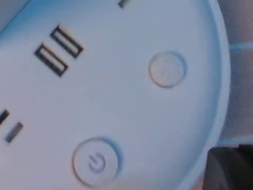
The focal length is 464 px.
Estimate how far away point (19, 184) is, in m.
0.15
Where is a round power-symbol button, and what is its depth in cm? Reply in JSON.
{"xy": [95, 164], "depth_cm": 15.3}
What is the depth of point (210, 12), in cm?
17.2
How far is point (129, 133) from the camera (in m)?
0.16
